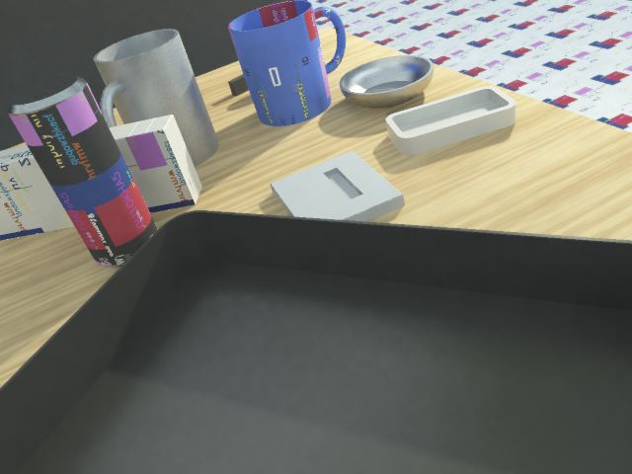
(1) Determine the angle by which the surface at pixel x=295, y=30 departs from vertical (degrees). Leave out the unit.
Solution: 0
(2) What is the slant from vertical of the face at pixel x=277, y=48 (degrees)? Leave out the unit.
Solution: 1
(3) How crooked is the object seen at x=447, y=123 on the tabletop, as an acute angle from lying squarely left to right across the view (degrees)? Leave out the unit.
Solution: 11
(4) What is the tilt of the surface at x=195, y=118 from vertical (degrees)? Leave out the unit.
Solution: 0
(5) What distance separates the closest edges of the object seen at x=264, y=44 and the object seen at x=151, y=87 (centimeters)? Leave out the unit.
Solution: 4.7
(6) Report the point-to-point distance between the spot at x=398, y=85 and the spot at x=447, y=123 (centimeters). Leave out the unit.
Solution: 13.8
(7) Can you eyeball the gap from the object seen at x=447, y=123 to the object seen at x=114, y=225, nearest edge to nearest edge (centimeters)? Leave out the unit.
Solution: 20.7
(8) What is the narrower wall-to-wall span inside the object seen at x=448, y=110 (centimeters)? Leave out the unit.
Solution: 4.3
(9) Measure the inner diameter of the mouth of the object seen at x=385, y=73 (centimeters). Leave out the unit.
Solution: 8.7
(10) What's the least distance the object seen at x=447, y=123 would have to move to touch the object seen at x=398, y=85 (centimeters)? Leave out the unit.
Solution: 3.0
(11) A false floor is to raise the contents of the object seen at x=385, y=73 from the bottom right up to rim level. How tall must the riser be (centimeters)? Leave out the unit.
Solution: 2.1
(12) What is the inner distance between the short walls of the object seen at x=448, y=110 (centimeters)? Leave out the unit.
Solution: 9.1
